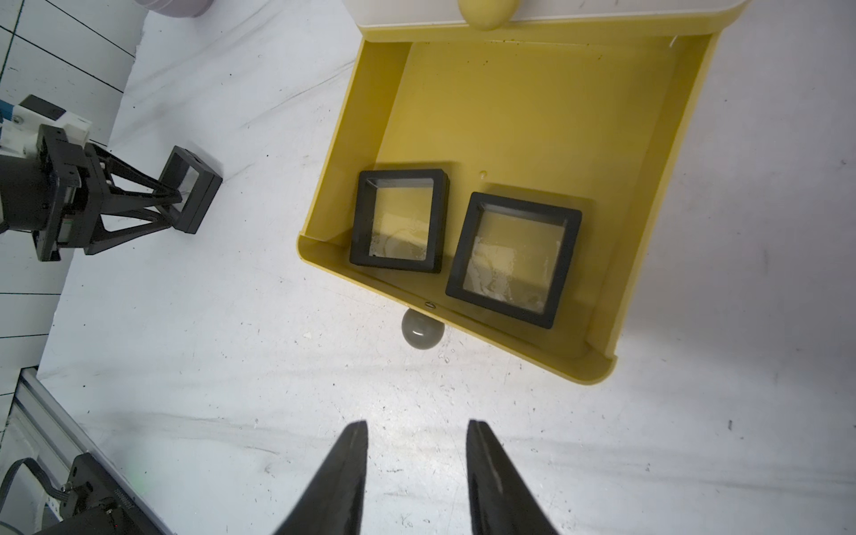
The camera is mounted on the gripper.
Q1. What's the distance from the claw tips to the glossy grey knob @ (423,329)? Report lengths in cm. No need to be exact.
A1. Distance is 10 cm.

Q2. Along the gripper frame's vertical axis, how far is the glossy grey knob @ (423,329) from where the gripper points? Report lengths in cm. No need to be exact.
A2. Go 3 cm down.

